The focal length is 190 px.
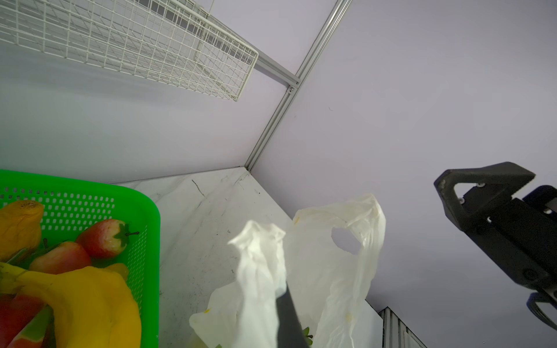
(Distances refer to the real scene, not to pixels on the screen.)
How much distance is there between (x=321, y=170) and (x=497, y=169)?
23.58 inches

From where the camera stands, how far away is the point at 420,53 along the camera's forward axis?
561mm

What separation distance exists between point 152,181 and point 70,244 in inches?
9.80

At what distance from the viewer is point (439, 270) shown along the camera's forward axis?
0.591 metres

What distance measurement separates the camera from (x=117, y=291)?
0.781ft

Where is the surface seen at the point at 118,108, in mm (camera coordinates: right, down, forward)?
(-304, -115, 384)

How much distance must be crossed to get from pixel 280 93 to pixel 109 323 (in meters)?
0.708

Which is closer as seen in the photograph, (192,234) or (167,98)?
(167,98)

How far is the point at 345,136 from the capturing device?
689 mm

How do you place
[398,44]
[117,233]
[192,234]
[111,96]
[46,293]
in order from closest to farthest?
[46,293] < [117,233] < [111,96] < [192,234] < [398,44]

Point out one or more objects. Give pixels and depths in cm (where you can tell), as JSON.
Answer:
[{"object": "strawberry", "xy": [105, 238], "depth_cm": 31.2}, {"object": "free handle", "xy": [347, 241]}]

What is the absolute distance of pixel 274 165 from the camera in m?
0.849

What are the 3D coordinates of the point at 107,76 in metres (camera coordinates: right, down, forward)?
(-0.289, -0.155, 0.341)

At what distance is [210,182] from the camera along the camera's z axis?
2.132 feet

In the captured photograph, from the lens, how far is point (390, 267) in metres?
0.660

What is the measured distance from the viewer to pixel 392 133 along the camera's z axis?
617 millimetres

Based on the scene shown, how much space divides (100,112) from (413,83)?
2.557ft

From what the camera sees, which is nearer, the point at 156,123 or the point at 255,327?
the point at 255,327
